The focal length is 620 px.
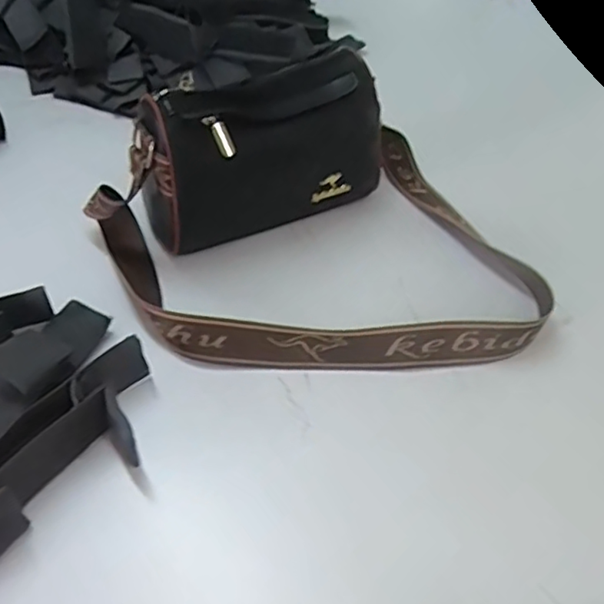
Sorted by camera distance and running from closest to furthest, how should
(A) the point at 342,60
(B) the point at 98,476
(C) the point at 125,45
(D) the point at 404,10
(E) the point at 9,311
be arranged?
(B) the point at 98,476
(E) the point at 9,311
(A) the point at 342,60
(C) the point at 125,45
(D) the point at 404,10

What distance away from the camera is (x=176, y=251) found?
0.585m

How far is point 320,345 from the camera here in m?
0.520

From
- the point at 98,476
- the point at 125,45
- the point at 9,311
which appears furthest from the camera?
the point at 125,45

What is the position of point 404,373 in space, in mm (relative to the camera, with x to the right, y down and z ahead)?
(85, 59, 512)

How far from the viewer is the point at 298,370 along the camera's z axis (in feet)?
1.663

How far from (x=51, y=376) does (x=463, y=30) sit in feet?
3.234

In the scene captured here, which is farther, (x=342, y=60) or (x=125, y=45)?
(x=125, y=45)

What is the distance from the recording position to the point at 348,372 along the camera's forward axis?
1.668ft

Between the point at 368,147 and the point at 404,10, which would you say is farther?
the point at 404,10

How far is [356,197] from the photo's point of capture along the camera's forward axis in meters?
0.647

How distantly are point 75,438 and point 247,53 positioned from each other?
1.919 ft

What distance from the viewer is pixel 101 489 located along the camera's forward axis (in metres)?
0.433

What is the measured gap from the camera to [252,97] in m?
0.545

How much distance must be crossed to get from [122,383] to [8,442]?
9.8 centimetres

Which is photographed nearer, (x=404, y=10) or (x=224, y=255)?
(x=224, y=255)

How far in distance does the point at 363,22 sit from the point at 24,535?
1.029 m

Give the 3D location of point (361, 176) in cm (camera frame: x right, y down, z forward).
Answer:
(6.1, -12.9, 63.2)

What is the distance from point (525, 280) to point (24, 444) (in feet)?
1.398

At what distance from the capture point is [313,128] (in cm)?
57.2

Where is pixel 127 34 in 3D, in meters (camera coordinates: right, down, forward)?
(-0.238, -0.363, 0.837)

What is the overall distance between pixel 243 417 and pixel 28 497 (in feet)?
0.525

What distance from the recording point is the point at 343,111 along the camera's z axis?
0.579m
